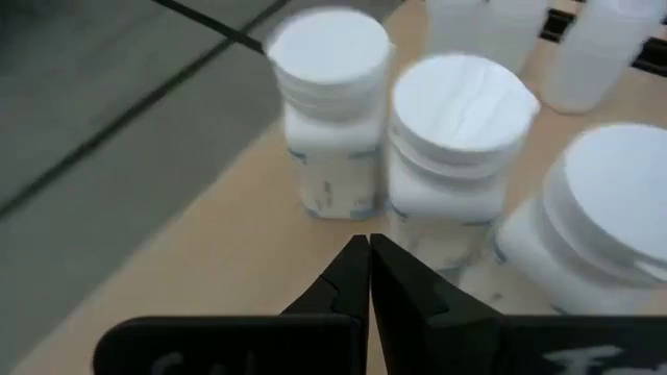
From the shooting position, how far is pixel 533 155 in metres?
0.180

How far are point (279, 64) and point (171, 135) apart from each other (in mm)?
1491

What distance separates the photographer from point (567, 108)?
0.192m

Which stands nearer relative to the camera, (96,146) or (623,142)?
(623,142)

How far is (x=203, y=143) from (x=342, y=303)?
1.457 metres

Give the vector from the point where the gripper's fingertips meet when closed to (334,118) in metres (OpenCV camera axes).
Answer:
(-0.011, -0.044, 0.005)

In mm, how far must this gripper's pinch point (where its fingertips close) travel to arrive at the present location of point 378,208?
59

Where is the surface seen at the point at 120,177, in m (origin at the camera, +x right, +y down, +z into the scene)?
(-0.858, -0.055, 1.327)

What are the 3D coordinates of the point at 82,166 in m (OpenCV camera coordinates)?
(-1.040, -0.104, 1.367)

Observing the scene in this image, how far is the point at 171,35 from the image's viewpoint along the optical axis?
5.840 feet

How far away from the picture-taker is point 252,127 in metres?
1.419

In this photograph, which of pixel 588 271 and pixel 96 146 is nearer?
pixel 588 271

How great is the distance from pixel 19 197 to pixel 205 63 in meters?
0.950

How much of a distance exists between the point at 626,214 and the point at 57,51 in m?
2.410

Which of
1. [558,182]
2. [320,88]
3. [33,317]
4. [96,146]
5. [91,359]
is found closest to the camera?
[558,182]

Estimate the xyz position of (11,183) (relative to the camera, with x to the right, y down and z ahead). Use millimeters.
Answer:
(-1301, -31, 1337)

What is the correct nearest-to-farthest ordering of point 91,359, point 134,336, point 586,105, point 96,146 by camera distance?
point 134,336 → point 91,359 → point 586,105 → point 96,146

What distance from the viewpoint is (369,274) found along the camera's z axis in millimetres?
78

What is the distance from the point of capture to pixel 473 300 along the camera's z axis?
6.4 centimetres

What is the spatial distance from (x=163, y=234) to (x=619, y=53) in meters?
0.245

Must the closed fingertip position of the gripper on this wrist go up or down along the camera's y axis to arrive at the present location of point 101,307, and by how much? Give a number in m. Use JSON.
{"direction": "down", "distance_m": 0.034}

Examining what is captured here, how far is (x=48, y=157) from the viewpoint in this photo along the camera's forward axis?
4.583ft

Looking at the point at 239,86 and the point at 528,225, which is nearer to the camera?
the point at 528,225

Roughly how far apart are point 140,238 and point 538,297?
4.395 ft

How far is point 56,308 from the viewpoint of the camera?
42.78 inches

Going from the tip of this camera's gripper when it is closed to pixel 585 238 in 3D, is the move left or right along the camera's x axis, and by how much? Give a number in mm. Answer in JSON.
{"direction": "right", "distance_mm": 50}

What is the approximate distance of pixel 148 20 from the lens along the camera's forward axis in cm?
187.4
